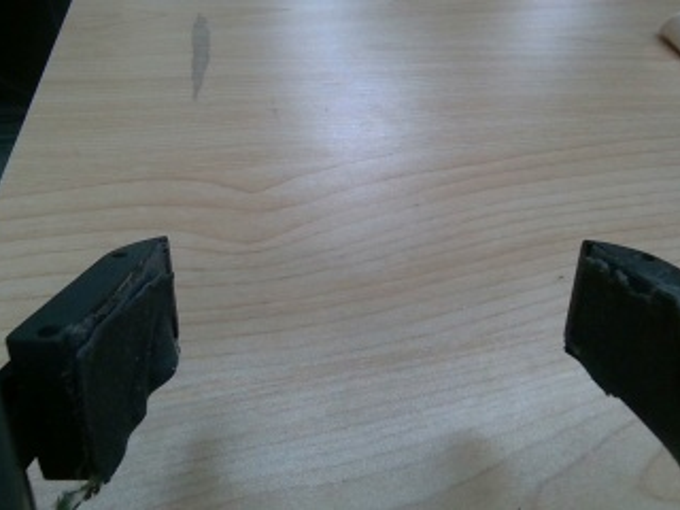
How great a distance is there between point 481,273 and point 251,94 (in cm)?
13.1

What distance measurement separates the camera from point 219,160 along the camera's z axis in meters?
0.179

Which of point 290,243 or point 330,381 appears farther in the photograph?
point 290,243

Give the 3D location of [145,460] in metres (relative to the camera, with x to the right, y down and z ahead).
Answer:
(-0.046, 0.049, 0.107)

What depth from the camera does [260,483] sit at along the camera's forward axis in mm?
106

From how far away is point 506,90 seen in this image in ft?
0.747

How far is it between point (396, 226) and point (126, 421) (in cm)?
11.1

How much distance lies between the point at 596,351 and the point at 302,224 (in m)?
0.099

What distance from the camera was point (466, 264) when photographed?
154 mm

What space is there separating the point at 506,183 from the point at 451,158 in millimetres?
24

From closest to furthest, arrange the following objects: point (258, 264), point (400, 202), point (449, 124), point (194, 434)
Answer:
1. point (194, 434)
2. point (258, 264)
3. point (400, 202)
4. point (449, 124)

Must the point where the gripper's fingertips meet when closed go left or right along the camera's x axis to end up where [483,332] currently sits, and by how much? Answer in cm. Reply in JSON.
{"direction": "right", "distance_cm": 3.6}

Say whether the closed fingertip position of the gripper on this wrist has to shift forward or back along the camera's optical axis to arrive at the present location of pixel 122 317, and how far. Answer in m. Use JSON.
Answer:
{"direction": "back", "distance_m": 0.043}

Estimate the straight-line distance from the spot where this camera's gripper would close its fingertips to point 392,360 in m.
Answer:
0.028

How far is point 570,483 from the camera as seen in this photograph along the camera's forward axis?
0.365 feet

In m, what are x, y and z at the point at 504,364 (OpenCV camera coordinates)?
(0.046, 0.031, 0.131)

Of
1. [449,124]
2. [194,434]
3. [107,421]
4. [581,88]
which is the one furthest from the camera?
[581,88]

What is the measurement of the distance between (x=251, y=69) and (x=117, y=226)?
0.113 metres

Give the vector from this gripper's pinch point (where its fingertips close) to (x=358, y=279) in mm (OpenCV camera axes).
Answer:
(0, 0, 33)

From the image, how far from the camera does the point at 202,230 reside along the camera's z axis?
15.5 centimetres

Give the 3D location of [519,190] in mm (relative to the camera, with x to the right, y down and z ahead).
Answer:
(69, -25, 180)

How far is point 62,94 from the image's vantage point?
201mm

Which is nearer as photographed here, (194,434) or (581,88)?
(194,434)

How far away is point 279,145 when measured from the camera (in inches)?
7.38

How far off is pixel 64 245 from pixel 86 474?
104 millimetres

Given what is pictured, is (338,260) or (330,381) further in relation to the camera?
(338,260)

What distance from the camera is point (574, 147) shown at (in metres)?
0.201
